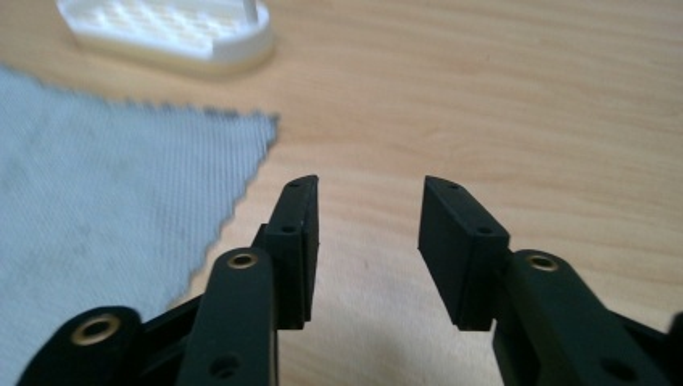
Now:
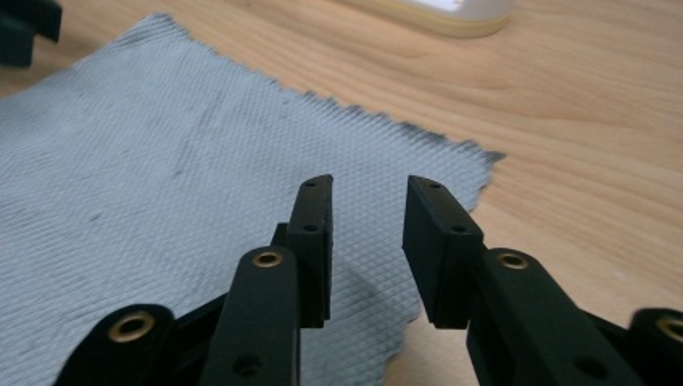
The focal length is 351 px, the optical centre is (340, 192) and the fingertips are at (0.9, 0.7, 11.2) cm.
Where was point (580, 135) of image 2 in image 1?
[313, 156]
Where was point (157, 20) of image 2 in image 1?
out of view
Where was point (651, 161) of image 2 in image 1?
[368, 169]
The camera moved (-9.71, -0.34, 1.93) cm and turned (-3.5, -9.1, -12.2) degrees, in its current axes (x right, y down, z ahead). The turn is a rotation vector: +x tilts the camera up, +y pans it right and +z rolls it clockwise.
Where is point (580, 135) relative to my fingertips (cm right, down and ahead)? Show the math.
Match in image 1: (313, 156)
Lens distortion: small
With the camera's turn undone = (313, 156) rotated by (3.5, 9.1, 12.2) degrees = (379, 135)
Shift in x = 379 - 580 = -201 px
Pixels from centre = 379 - 340 = 39 px
Depth = (focal length * move right - pixels from centre * move ahead) / shift = (351 * (-9.71) - 39 * 1.93) / (-201) = (-3408.21 - 75.27) / (-201) = -3483.48 / (-201) = 17.3 cm
Right of the camera = (x - centre x) * depth / focal length = (580 - 340) * 17.3 / 351 = 11.8 cm
Down from the camera = (y - centre y) * depth / focal length = (135 - 192) * 17.3 / 351 = -2.8 cm
Offset = (right, down, depth) - fingertips = (11.8, -2.8, 17.3) - (0.9, 0.7, 11.2) = (10.9, -3.5, 6.1) cm
Would the fingertips close on that exact spot? no
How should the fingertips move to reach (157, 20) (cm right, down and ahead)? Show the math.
Match in image 1: out of view, so can't triangulate
Estimated depth ≈ 22.2 cm
Right of the camera ≈ -11.7 cm
Down from the camera ≈ -11.1 cm
Offset = (right, down, depth) - fingertips = (-11.7, -11.1, 22.2) - (0.9, 0.7, 11.2) = (-12.6, -11.8, 11.0) cm
Would the fingertips close on that exact spot? no
